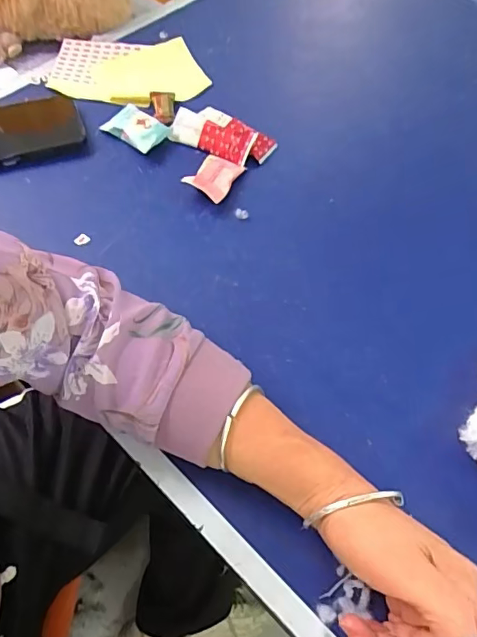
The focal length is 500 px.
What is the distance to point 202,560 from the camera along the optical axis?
62.6 cm

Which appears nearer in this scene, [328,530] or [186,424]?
[328,530]

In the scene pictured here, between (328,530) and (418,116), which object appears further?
(418,116)

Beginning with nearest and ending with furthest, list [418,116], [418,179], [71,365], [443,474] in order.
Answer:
[71,365], [443,474], [418,179], [418,116]

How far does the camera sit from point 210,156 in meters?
0.53

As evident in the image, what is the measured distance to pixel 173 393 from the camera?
0.33 metres

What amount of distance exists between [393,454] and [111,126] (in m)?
0.43

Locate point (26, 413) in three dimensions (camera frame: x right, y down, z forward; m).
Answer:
(-0.238, 0.107, 0.535)

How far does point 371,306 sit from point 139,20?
18.59 inches

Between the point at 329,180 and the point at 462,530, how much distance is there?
1.150 feet

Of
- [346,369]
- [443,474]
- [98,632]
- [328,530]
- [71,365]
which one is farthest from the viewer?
[98,632]

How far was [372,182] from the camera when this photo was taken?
54.1 centimetres

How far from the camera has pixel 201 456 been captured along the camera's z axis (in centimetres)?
34.6

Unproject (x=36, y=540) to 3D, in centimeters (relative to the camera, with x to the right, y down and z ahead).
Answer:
(-18.7, 20.5, 43.4)

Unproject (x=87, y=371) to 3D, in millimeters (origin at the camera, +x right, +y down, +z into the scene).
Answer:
(-102, 36, 326)

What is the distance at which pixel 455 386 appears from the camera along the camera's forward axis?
41.8cm

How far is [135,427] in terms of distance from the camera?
33.2 cm

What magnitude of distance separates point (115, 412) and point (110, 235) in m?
0.20

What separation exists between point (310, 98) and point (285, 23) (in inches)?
5.58

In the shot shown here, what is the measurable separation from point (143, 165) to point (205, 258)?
13.0 cm

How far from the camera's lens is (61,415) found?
53.8 centimetres

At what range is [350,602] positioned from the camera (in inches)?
12.66

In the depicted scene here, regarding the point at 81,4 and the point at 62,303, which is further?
the point at 81,4
